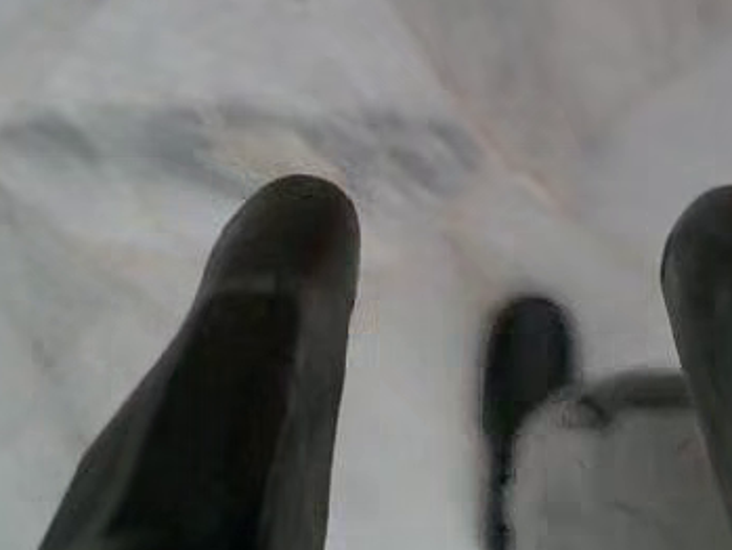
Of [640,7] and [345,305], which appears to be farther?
[640,7]

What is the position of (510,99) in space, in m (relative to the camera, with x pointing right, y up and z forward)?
(0.109, 0.134, 0.630)

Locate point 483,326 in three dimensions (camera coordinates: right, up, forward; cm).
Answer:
(8.8, -3.8, 63.7)

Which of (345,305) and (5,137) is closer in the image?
(345,305)

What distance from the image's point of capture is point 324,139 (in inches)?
25.87

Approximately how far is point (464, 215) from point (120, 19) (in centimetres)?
32.0

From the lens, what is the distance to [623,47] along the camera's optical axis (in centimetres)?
61.5

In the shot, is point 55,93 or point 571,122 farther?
point 55,93

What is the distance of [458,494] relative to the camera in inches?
25.28

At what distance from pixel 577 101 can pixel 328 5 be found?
0.686ft

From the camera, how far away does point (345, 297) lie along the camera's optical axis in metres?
0.10

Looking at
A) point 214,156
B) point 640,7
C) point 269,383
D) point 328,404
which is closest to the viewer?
point 269,383

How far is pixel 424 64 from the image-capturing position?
64.2 cm

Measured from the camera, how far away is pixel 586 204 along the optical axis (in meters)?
0.62

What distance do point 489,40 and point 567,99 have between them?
0.07 metres

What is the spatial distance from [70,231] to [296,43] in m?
0.23

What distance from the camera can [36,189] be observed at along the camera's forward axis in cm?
70.2

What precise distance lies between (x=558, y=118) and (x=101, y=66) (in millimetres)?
367

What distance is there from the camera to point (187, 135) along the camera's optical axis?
26.66 inches

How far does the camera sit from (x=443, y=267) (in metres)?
0.64

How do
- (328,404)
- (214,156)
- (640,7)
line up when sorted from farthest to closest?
(214,156)
(640,7)
(328,404)

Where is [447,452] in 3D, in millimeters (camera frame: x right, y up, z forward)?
(61, -131, 643)

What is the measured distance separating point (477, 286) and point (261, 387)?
22.73 inches
